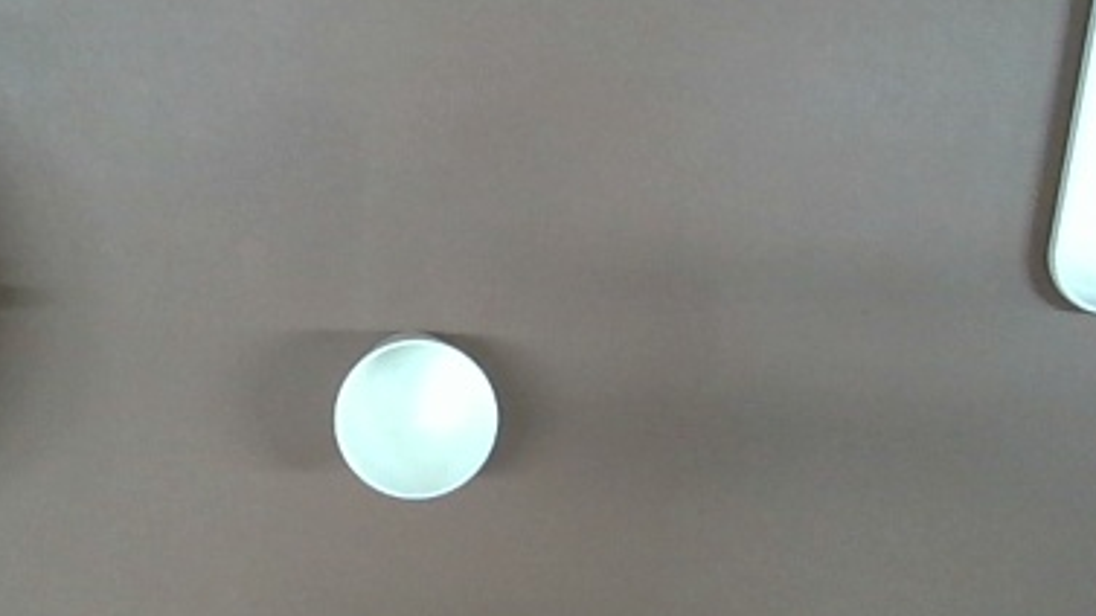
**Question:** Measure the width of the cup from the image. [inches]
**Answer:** 3.1

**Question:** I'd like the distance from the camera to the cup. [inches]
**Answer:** 21.0

